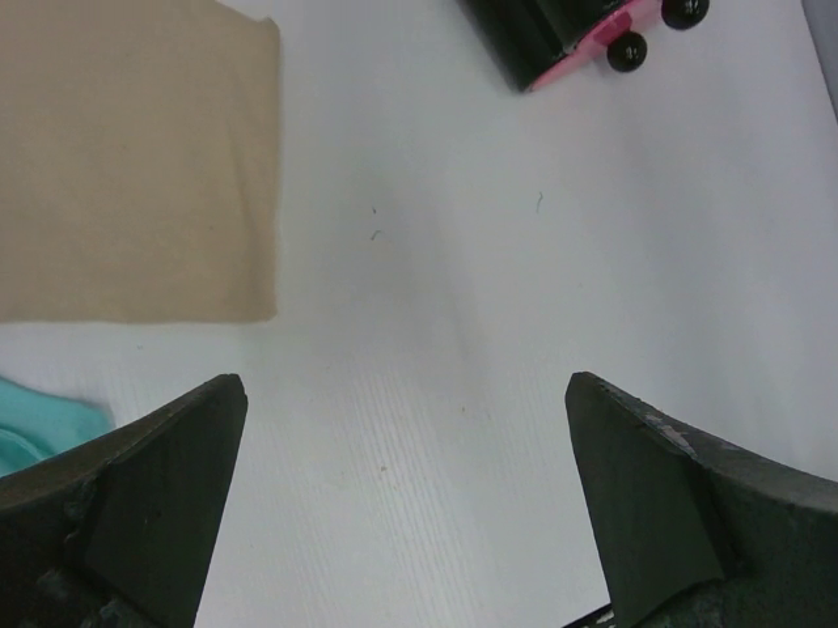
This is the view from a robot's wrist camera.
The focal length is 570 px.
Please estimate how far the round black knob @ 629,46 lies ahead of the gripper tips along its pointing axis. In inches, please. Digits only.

13.9

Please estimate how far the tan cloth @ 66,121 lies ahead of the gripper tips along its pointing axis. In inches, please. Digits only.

8.1

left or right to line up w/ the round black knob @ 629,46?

right

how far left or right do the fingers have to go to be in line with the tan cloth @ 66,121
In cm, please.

left: 19.1

